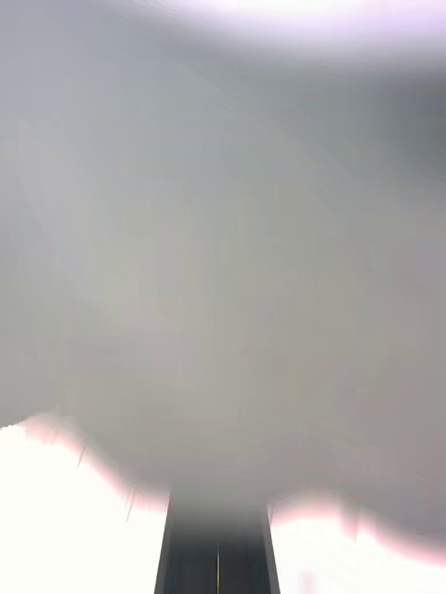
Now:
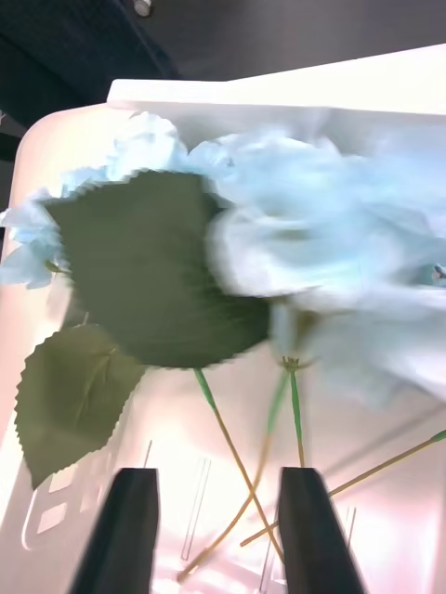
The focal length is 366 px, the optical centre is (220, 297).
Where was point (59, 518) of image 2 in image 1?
out of view
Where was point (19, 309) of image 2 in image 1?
out of view
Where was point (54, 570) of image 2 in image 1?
out of view
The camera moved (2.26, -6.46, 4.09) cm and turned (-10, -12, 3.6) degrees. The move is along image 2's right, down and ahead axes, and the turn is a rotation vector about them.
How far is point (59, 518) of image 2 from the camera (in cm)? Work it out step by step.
Match in image 1: out of view, so can't triangulate
Depth ≈ 24.9 cm
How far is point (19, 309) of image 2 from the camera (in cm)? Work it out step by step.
Match in image 1: out of view, so can't triangulate
Depth ≈ 35.7 cm
